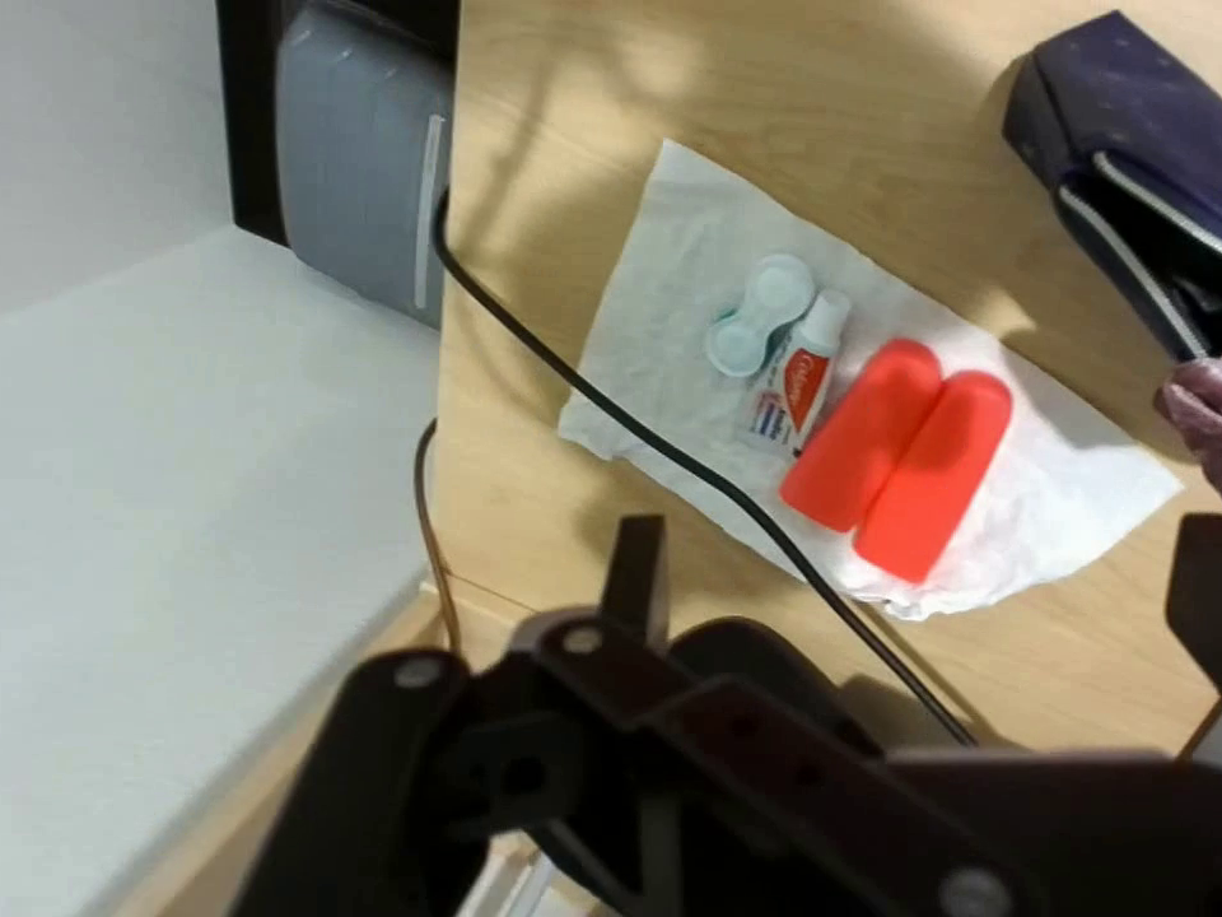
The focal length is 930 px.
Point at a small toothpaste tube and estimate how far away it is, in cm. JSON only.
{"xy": [787, 392], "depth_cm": 45.3}
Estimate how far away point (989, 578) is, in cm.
47.0
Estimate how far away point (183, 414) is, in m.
1.106
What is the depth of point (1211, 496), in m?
0.424
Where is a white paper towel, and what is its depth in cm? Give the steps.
Pixel: (1076, 482)
Edge pixels: (622, 254), (1071, 572)
Span in the image = sqrt((1071 - 622)**2 + (572 - 254)**2) = 550 px
Real span ~ 26.7 cm
Depth = focal length * real span / span in the image = 930 * 26.7 / 550 = 45.1 cm
